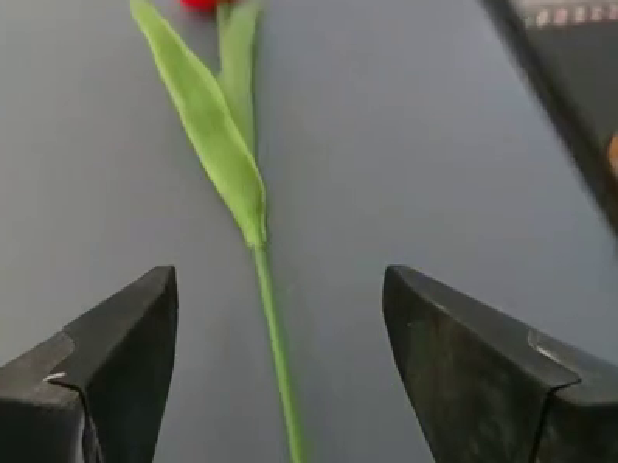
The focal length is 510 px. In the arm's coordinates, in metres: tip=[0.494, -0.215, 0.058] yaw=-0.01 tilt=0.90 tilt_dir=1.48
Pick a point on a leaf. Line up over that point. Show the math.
Leaf: pixel (193, 89)
Spot straight below the gripper: (253, 354)
Error right in the image ≈ -0.022 m
Error up in the image ≈ 0.086 m
Image right, in the arm's axes = (cos(yaw), sin(yaw)) = (cos(-0.01), sin(-0.01)) = (1.000, -0.010)
Image up, in the arm's axes = (-sin(yaw), cos(yaw)) = (0.010, 1.000)
Move = error right × image right + error up × image up = -0.022 × (1.000, -0.010) + 0.086 × (0.010, 1.000) = (-0.021, 0.086) m
New position = tip + move = (0.494, -0.215) + (-0.021, 0.086) = (0.473, -0.129) m
Length of the move = √((-0.021)² + 0.086²) = 0.089 m
Lined up before the move (within 0.02 m)? 0.089 ≥ 0.02, so no
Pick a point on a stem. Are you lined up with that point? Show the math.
Stem: pixel (294, 431)
Spot straight below the gripper: (253, 354)
Error right in the image ≈ 0.012 m
Error up in the image ≈ -0.021 m
Image right, in the arm's axes = (cos(yaw), sin(yaw)) = (cos(-0.01), sin(-0.01)) = (1.000, -0.010)
Image up, in the arm's axes = (-sin(yaw), cos(yaw)) = (0.010, 1.000)
Move = error right × image right + error up × image up = 0.012 × (1.000, -0.010) + (-0.021) × (0.010, 1.000) = (0.012, -0.021) m
New position = tip + move = (0.494, -0.215) + (0.012, -0.021) = (0.506, -0.236) m
Length of the move = √(0.012² + (-0.021)²) = 0.024 m
Lined up (within 0.02 m)? 0.024 ≥ 0.02, so no
